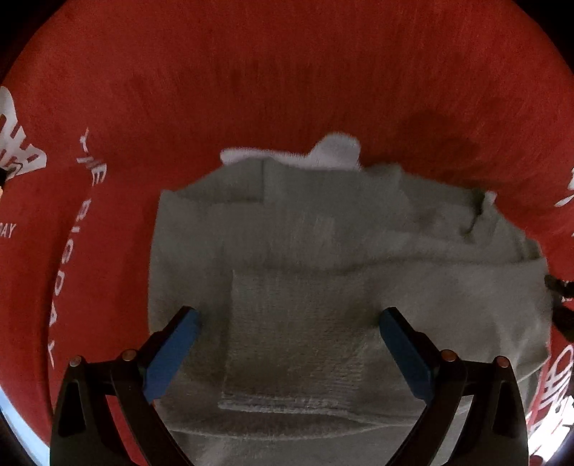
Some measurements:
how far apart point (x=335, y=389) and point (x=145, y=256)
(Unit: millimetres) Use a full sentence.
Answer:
The vector from point (x=335, y=389) to point (x=145, y=256) has a length of 150 millimetres.
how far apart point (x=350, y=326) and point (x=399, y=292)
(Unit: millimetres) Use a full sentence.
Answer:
The vector from point (x=350, y=326) to point (x=399, y=292) has a length of 37 millimetres.
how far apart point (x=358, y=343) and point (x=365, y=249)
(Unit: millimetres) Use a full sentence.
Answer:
The vector from point (x=358, y=343) to point (x=365, y=249) has a length of 55 millimetres.
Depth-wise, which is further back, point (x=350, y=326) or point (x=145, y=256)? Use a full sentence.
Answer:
Of the two, point (x=350, y=326) and point (x=145, y=256), the farther is point (x=145, y=256).
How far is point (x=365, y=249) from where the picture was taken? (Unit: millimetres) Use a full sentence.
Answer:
Point (x=365, y=249) lies at roughly 126 millimetres from the camera.
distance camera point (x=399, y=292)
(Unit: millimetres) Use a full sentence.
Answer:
Along the camera's viewing axis, point (x=399, y=292) is 115 millimetres out.
